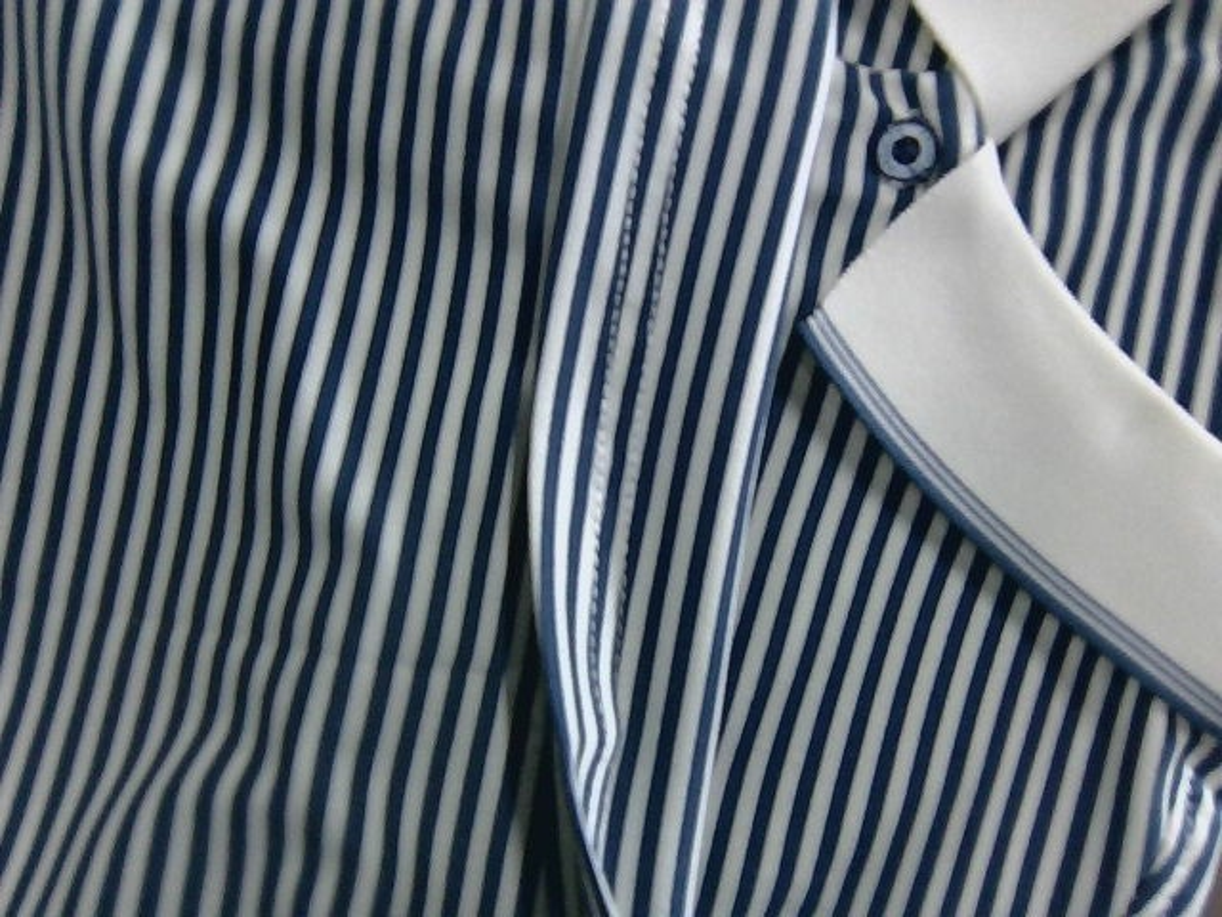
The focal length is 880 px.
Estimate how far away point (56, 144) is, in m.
0.157
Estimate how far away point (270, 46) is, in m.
0.158
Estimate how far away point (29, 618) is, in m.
0.153
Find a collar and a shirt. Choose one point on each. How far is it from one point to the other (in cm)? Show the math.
Collar: pixel (1024, 421), depth ≈ 15.6 cm
Shirt: pixel (600, 463), depth ≈ 15.4 cm
Gap in the image plane ≈ 7.5 cm
Depth gap = 15.6 - 15.4 = 0.2 cm
Distance = √(gap in the image plane² + depth gap²) = √(7.5² + 0.2²) = 7.5 cm
